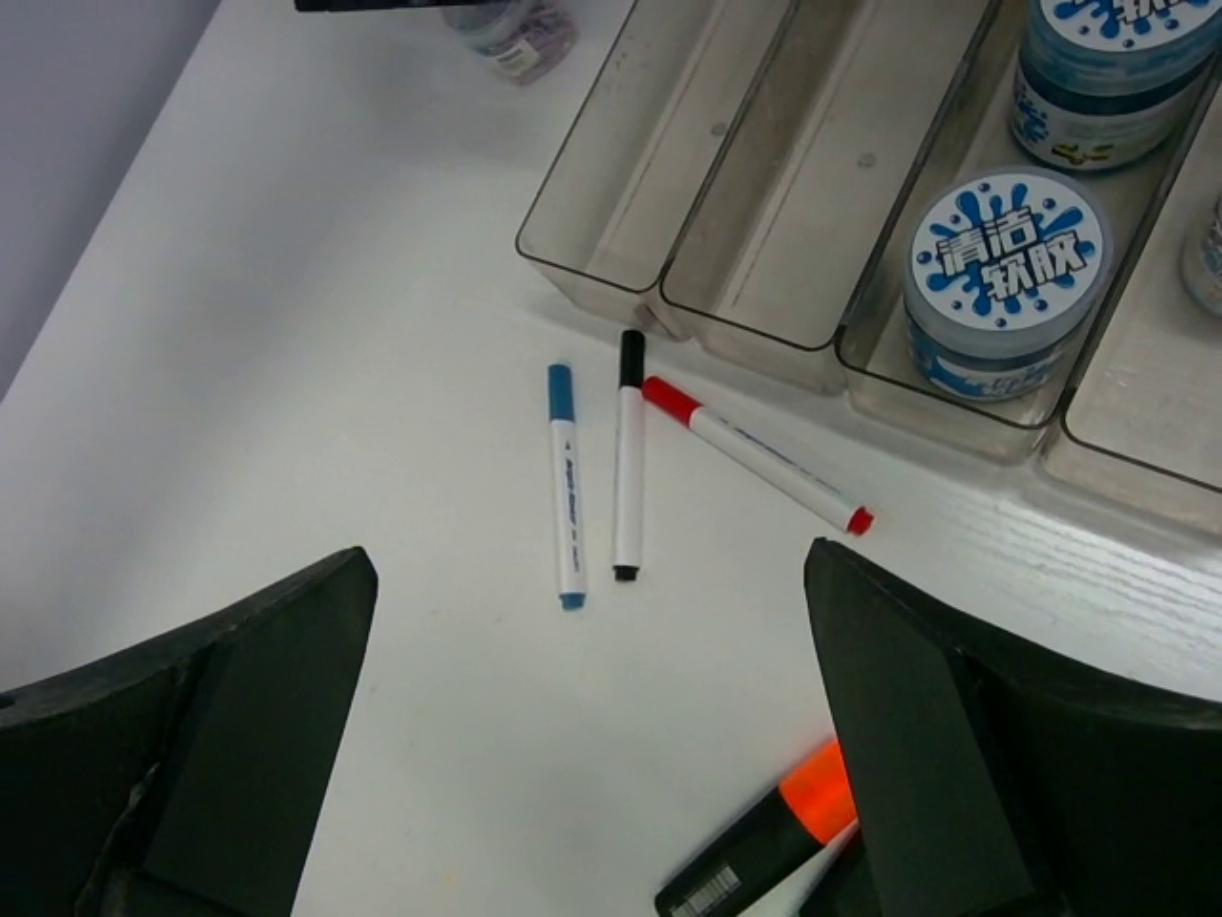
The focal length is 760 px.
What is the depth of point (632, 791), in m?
0.329
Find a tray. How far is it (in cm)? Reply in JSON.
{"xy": [1138, 438], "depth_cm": 28.6}
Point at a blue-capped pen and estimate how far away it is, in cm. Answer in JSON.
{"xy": [569, 554], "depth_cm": 36.2}
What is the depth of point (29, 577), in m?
0.519
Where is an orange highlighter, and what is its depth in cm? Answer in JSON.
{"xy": [804, 810], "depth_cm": 29.0}
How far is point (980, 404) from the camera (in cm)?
31.1
